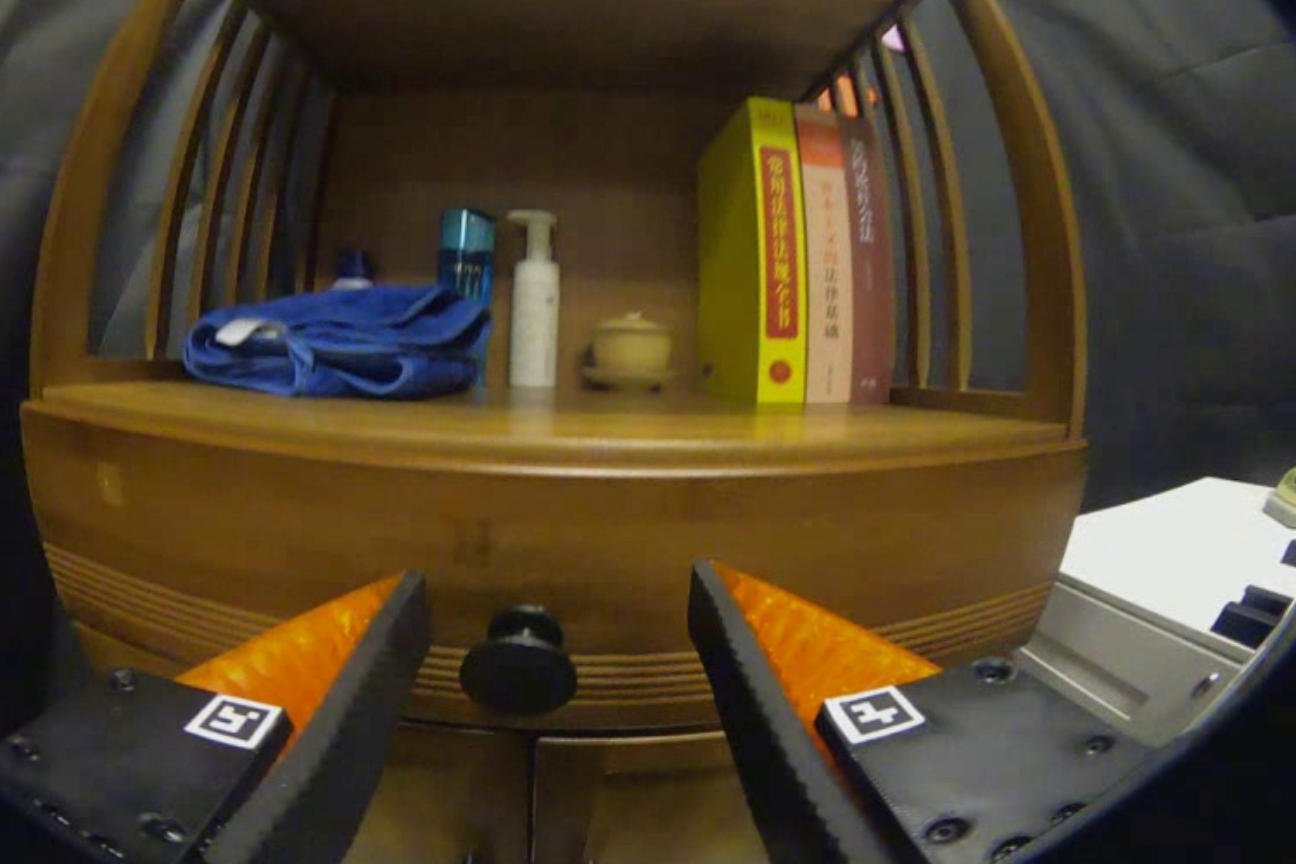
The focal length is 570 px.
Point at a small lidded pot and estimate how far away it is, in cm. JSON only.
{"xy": [631, 349], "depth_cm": 50.1}
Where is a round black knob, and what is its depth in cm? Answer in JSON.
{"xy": [517, 660], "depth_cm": 14.9}
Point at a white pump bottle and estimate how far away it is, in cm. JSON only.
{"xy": [534, 303], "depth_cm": 53.3}
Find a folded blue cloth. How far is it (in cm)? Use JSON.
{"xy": [339, 341], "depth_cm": 30.9}
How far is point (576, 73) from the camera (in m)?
0.559
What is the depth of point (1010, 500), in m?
0.201
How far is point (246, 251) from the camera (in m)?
0.446
